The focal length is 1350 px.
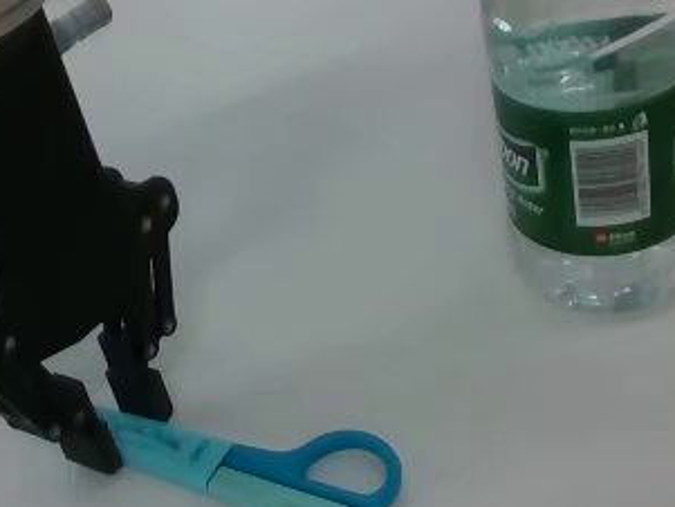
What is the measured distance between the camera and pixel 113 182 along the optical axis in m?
0.37

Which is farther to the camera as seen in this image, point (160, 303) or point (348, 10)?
point (348, 10)

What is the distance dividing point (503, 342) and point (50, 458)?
15.1 centimetres

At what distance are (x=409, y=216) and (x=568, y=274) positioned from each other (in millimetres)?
87

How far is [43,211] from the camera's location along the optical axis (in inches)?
13.77

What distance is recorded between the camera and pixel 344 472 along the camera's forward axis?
408 millimetres

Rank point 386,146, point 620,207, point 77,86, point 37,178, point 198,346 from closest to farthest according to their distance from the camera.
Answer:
point 37,178 < point 620,207 < point 198,346 < point 386,146 < point 77,86

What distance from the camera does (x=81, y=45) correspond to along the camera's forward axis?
64.5 cm

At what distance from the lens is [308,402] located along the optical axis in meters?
0.43

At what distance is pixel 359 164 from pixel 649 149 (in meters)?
0.16

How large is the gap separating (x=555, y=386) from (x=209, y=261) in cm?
14.4

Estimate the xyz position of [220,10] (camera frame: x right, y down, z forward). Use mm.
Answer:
(-55, -116, 646)

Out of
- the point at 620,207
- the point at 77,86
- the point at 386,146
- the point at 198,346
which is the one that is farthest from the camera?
the point at 77,86

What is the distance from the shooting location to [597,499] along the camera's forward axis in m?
0.39

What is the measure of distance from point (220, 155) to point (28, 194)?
8.35 inches

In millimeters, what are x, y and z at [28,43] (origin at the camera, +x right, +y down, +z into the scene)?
(-75, -51, 327)

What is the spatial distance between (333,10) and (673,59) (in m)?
0.27

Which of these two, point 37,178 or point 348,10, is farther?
point 348,10

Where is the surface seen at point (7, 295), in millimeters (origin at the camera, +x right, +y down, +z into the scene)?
(-87, 11, 354)

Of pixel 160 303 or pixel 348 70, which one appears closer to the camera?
pixel 160 303

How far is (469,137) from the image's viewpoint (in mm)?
529

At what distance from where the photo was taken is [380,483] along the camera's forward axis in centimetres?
40.3

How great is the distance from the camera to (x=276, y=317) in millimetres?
469
